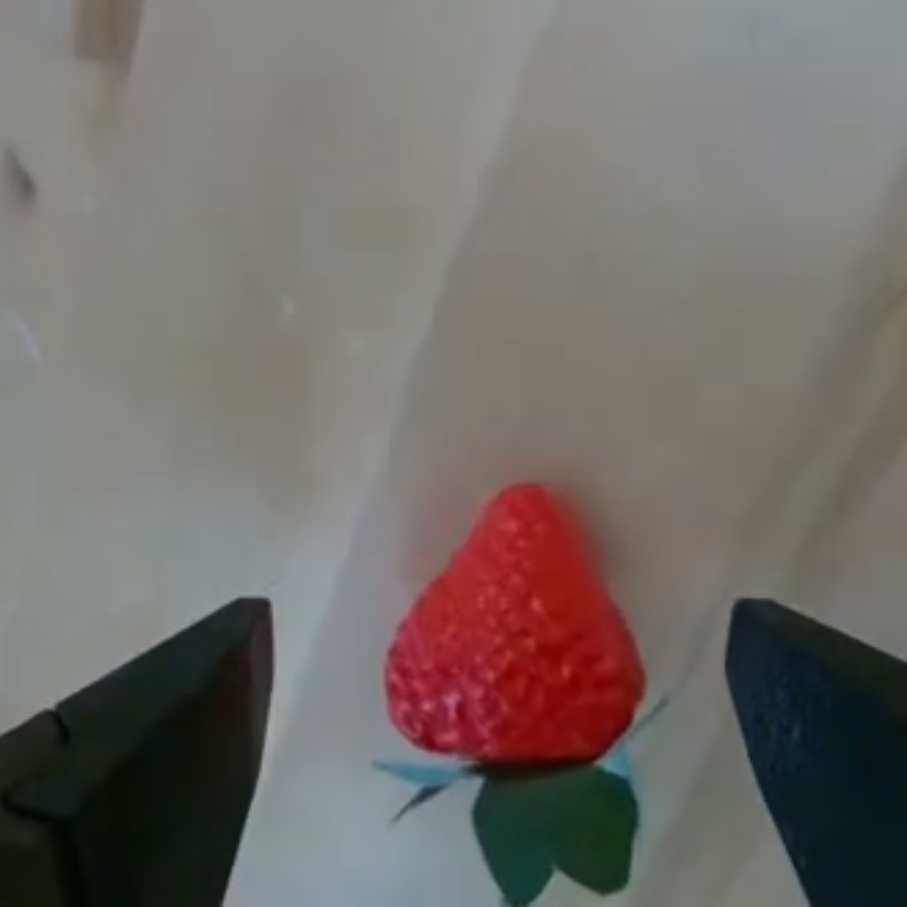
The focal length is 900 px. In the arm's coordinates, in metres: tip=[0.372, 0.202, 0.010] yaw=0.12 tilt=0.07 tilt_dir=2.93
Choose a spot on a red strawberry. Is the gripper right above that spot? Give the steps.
Red strawberry: pixel (514, 635)
Spot straight below the gripper: (522, 646)
Error right in the image ≈ 0.000 m
Error up in the image ≈ 0.005 m
Image right, in the arm's axes = (cos(yaw), sin(yaw)) = (cos(0.12), sin(0.12)) = (0.993, 0.120)
Image up, in the arm's axes = (-sin(yaw), cos(yaw)) = (-0.120, 0.993)
Move = error right · image right + error up · image up = 0.000 · (0.993, 0.120) + 0.005 · (-0.120, 0.993) = (-0.001, 0.005) m
New position = tip + move = (0.372, 0.202) + (-0.001, 0.005) = (0.371, 0.207) m
Distance to move = √((-0.001)² + 0.005²) = 0.005 m
Lined up (within 0.02 m)? 0.005 < 0.02, so yes
